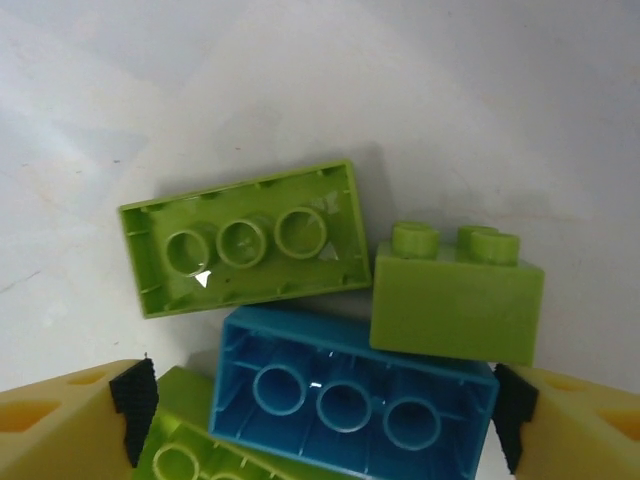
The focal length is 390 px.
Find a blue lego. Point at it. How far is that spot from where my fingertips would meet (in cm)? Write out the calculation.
Where the fingertips would meet: pixel (323, 380), depth ≈ 9.4 cm
Blue lego: pixel (305, 392), depth ≈ 9.2 cm
Forward = object depth − fingertip depth = 9.2 − 9.4 = -0.2 cm
Right of the fingertips ≈ -0.4 cm
Down from the fingertips ≈ 0.2 cm
Straight-line distance = √(forward² + right² + down²) = √((-0.2)² + (-0.4)² + 0.2²) = 0.5 cm
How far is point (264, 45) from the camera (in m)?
0.106
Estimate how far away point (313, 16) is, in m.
0.103
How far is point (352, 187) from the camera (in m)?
0.094
